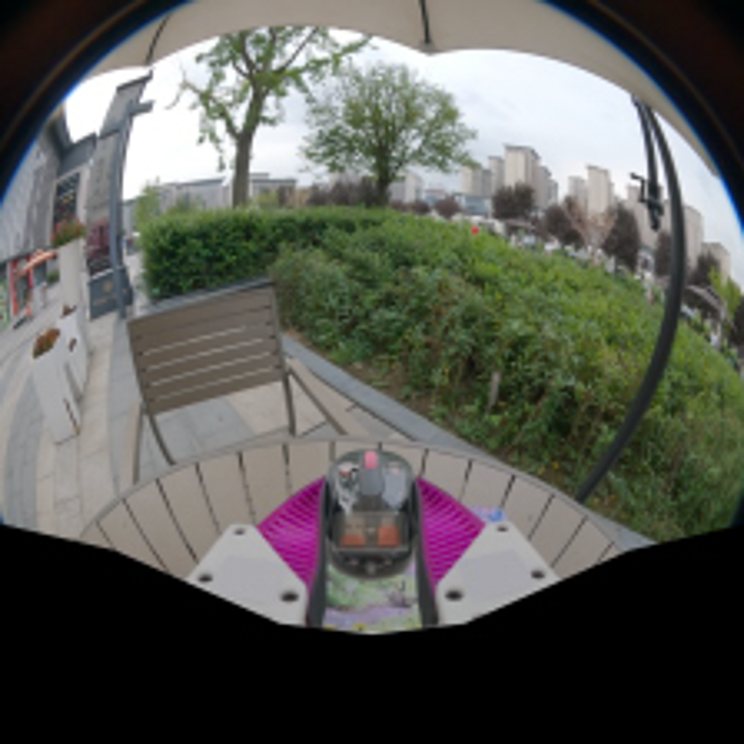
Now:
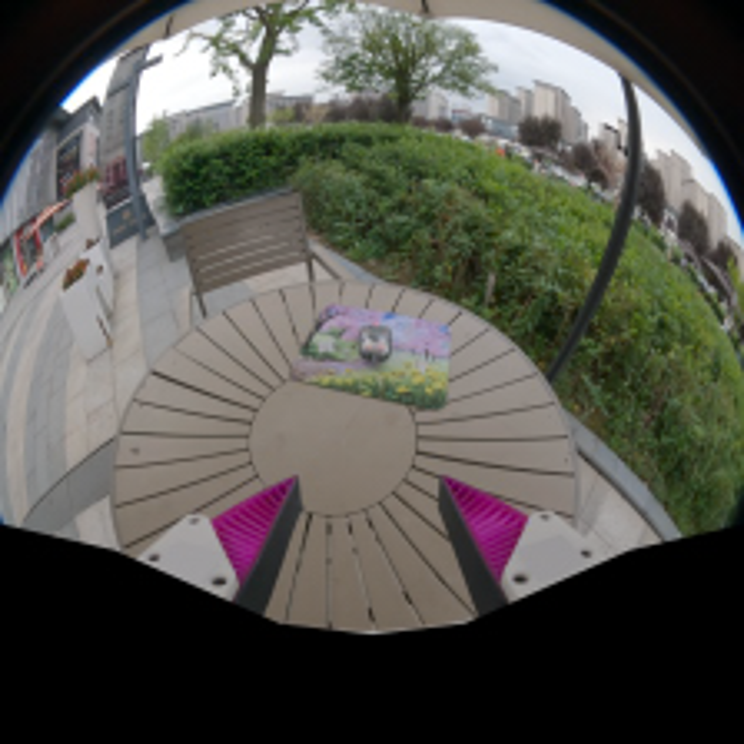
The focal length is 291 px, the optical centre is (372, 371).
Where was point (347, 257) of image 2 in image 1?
[330, 360]
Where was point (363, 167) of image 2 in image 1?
[346, 256]
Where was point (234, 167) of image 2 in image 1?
[212, 251]
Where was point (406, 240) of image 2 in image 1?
[396, 339]
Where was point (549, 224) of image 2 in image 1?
[554, 305]
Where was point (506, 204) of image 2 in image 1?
[502, 288]
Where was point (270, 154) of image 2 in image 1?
[250, 239]
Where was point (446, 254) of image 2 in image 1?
[443, 353]
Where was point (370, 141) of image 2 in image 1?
[352, 226]
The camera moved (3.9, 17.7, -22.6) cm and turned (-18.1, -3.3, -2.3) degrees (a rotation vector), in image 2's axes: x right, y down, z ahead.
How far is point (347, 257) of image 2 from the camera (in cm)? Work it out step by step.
Same point in image 1: (330, 360)
Lens distortion: small
Without the rotation = (330, 360) rotated by (18.1, 3.3, 2.3) degrees = (347, 262)
Disparity in y = 262 − 257 = 5 px, too small to triangulate
Estimated depth ≈ 237.8 cm
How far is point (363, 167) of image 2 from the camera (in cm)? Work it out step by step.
Same point in image 1: (346, 256)
Lens distortion: too large to triangulate
Estimated depth ≈ 223.5 cm
